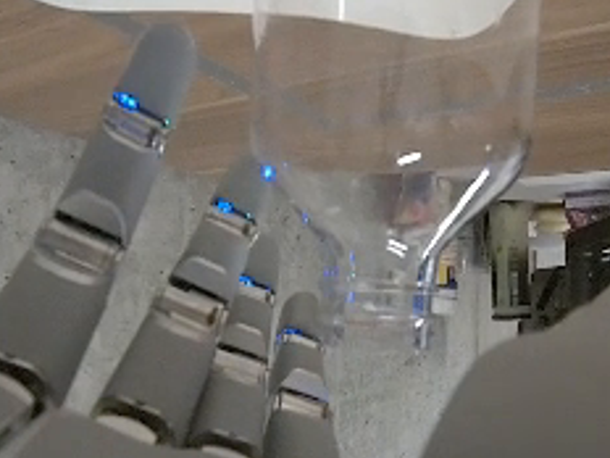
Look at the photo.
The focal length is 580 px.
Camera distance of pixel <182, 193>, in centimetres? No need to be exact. approx. 69 centimetres
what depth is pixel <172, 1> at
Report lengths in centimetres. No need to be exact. approx. 25 centimetres
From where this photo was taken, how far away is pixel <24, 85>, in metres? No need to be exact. approx. 0.43 metres
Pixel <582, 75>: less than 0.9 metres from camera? yes
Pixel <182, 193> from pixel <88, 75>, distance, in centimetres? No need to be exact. approx. 29 centimetres
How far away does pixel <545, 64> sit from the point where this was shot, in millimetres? approx. 359 millimetres
